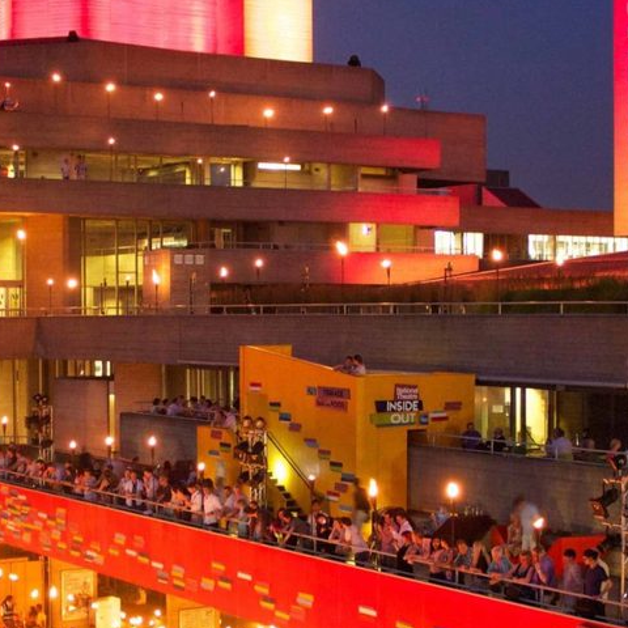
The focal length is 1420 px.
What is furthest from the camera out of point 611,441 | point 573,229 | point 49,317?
point 573,229

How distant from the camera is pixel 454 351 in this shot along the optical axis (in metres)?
29.3

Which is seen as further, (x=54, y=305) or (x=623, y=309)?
(x=54, y=305)

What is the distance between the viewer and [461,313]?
29.5m

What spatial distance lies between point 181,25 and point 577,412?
3788 centimetres

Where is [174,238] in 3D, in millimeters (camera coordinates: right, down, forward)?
(-5216, -2815, 53042)

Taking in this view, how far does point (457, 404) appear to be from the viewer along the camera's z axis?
26844mm

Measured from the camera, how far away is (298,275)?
162ft

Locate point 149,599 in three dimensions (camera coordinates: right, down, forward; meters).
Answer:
(-3.55, 6.20, 30.25)

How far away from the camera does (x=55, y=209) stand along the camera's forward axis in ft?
162

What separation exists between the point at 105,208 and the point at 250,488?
25.7 m

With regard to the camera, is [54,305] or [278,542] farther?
[54,305]

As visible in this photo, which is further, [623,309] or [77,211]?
[77,211]

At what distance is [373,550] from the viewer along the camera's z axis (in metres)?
21.1

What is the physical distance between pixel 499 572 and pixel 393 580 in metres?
1.79

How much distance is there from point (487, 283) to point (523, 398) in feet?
18.6

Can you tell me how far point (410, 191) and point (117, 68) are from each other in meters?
13.0

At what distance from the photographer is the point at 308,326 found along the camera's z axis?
110 feet

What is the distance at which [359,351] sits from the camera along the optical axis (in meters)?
31.9

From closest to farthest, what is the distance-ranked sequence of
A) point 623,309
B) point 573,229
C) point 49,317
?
point 623,309
point 49,317
point 573,229

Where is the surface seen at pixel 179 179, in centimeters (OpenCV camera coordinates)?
(-511, -510, 5414)

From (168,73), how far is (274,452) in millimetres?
31251

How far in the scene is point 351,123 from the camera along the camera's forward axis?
58531 mm
